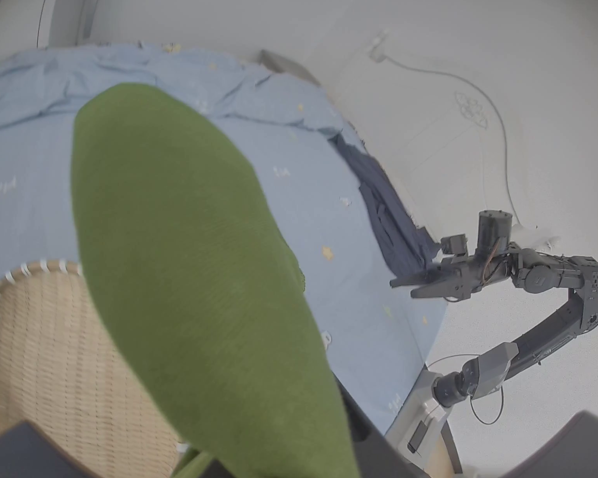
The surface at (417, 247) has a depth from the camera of 79.2cm.
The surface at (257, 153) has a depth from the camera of 50.8cm.
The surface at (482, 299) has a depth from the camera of 74.1cm.
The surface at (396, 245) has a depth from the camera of 68.4cm.
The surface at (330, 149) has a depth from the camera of 76.8cm.
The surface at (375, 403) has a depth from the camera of 32.6cm.
